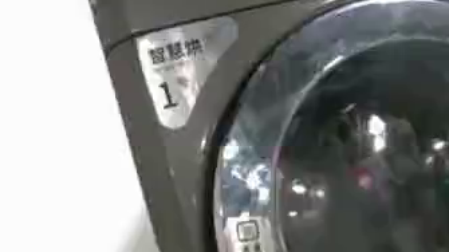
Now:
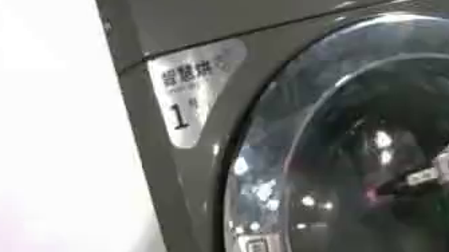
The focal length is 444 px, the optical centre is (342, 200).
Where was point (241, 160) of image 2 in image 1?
[231, 144]
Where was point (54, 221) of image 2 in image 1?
[38, 213]
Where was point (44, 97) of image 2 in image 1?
[29, 85]
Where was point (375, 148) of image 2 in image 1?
[368, 134]
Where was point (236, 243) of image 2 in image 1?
[226, 226]
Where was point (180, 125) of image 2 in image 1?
[169, 104]
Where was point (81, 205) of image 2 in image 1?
[66, 196]
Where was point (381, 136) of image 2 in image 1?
[373, 121]
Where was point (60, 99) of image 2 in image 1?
[46, 88]
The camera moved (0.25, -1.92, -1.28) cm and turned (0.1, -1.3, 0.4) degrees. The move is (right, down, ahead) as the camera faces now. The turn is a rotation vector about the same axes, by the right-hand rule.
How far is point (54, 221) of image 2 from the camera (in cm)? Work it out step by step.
In image 1: (38, 213)
Lens distortion: small
Without the rotation = (38, 213) rotated by (-0.1, 1.3, -0.4) degrees = (53, 216)
Disparity in y = 216 - 221 = -5 px, too small to triangulate
Depth ≈ 138.1 cm
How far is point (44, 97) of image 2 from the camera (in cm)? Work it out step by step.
In image 1: (29, 85)
Lens distortion: small
Without the rotation = (29, 85) rotated by (-0.1, 1.3, -0.4) degrees = (43, 90)
Disparity in y = 90 - 97 = -7 px, too small to triangulate
Depth ≈ 142.5 cm
